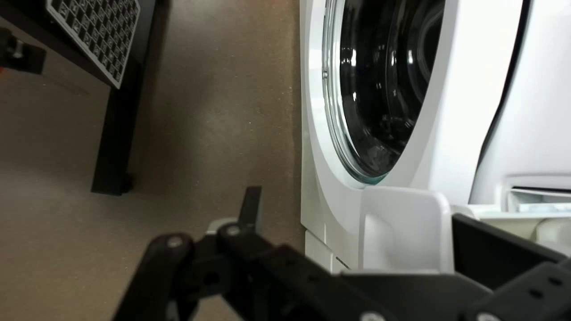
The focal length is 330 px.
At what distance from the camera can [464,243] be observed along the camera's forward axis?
0.448 feet

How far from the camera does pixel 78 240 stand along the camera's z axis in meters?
0.840

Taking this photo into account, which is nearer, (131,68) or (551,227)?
(551,227)

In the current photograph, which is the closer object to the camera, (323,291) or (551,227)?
(323,291)

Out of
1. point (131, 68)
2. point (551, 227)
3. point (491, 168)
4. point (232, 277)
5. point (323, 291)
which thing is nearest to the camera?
point (323, 291)

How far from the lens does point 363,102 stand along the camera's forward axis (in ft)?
1.781

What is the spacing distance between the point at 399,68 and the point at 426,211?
0.408 meters

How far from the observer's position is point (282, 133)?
36.22 inches

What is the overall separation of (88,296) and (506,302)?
1.000 metres

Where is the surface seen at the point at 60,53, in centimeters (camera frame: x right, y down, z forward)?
(-38.1, -18.1, 54.9)

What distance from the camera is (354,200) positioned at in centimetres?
40.8

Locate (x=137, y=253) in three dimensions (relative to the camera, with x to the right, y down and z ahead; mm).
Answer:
(-397, 240, 859)

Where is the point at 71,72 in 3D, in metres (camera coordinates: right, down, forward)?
(-0.559, -0.231, 0.845)

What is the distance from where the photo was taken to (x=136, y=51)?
776mm

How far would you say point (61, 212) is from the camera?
83.4cm

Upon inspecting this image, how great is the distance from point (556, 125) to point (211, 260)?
0.667 feet

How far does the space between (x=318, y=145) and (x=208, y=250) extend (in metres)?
0.435

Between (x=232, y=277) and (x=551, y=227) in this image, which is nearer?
(x=232, y=277)

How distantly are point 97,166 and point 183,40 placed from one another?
39.5 cm

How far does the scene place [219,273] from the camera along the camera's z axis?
11.4 cm

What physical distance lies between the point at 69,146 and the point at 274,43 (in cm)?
60.5

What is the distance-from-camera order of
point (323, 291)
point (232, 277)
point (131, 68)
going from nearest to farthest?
point (323, 291) < point (232, 277) < point (131, 68)

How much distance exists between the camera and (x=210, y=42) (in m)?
0.901
